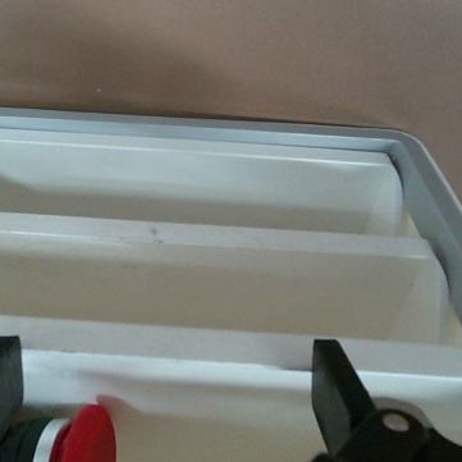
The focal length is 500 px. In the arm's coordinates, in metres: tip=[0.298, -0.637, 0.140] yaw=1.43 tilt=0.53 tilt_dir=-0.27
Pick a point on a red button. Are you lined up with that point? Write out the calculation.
Red button: at (88, 449)
Spot straight below the gripper: (167, 367)
Offset right in the image ≈ -0.021 m
Offset up in the image ≈ -0.007 m
Image right, in the arm's axes = (cos(yaw), sin(yaw)) = (cos(1.43), sin(1.43)) = (0.140, 0.990)
Image up, in the arm's axes = (-sin(yaw), cos(yaw)) = (-0.990, 0.140)
Move = offset right × image right + offset up × image up = -0.021 × (0.140, 0.990) + (-0.007) × (-0.990, 0.140) = (0.004, -0.022) m
Target = tip + move = (0.298, -0.637) + (0.004, -0.022) = (0.302, -0.659) m
Length of the move = √(0.004² + (-0.022)²) = 0.022 m
Lined up (within 0.02 m)? 0.022 ≥ 0.02, so no
